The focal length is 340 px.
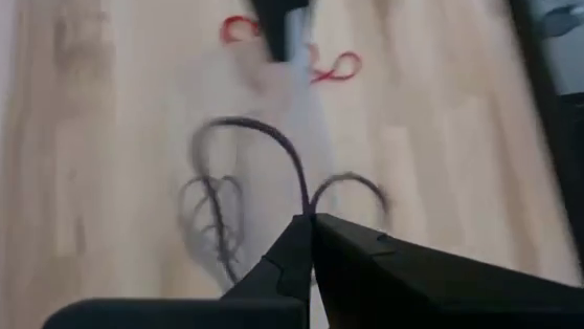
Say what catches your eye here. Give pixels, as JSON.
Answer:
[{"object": "black rubber band", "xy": [254, 135]}]

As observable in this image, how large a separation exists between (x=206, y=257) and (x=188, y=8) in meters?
0.219

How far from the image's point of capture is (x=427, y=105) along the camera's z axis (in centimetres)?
36.2

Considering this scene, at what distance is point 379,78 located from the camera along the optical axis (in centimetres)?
35.1

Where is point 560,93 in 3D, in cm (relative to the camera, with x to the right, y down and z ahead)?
(31.0, -8.2, 40.3)

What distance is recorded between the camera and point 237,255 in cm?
26.9

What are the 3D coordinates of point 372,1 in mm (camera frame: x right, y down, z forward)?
(86, -176, 370)

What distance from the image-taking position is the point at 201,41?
0.300m

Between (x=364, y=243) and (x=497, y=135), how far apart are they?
15.01 inches

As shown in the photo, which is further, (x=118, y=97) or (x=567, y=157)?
(x=567, y=157)

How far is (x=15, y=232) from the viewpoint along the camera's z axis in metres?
0.226

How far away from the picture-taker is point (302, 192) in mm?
298

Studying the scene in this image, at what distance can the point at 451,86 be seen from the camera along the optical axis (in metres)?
0.378

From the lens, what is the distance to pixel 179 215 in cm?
26.2

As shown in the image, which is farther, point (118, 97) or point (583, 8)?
point (583, 8)

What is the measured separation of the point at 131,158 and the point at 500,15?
45.6cm

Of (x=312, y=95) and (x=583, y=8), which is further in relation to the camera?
(x=583, y=8)

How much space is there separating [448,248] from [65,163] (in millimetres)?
341
